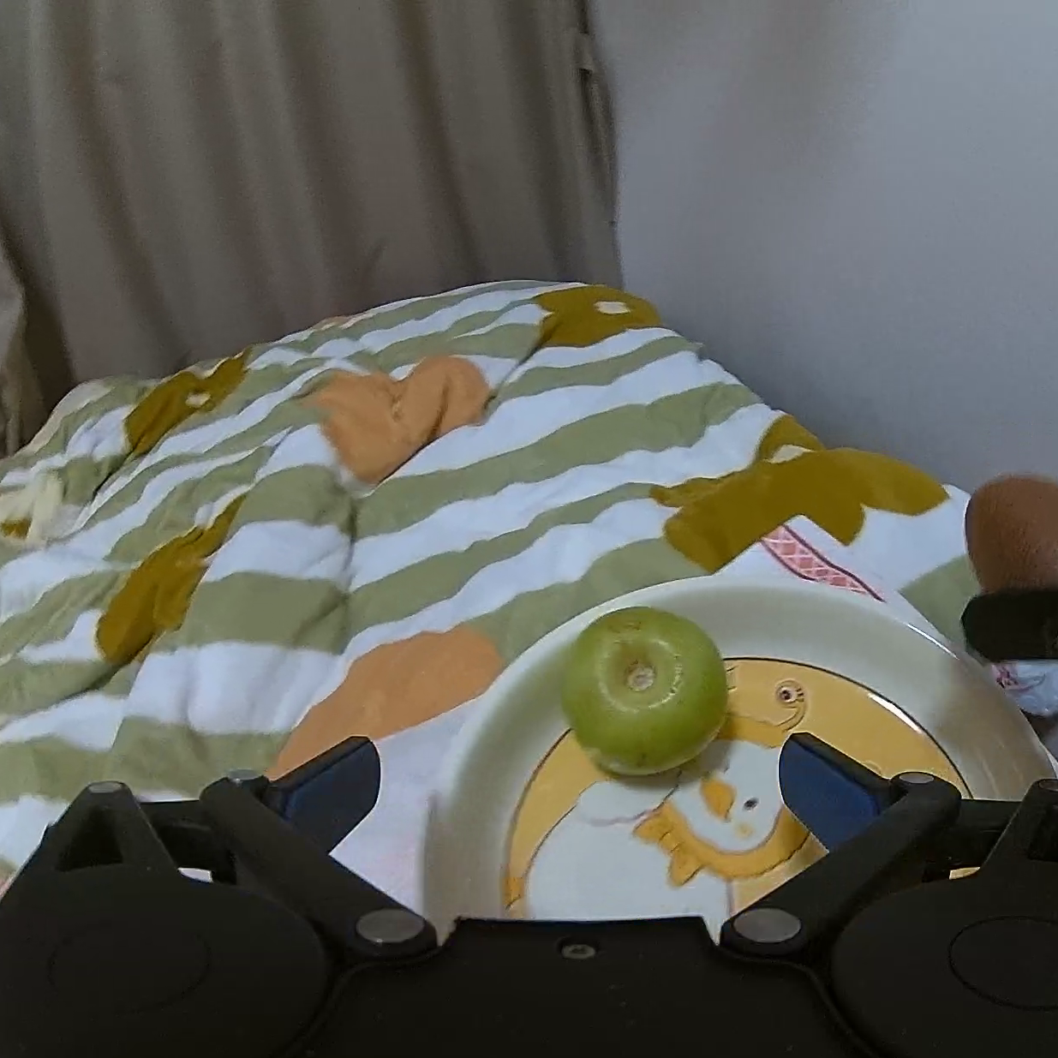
If this photo were flipped left-to-right, would the green round fruit at column 643, row 694 be to the right or left of the brown fruit at column 1033, row 531?

Right

Turn the picture a quarter turn clockwise: would the green round fruit at column 643, row 694 be above or below the brown fruit at column 1033, row 531?

Above

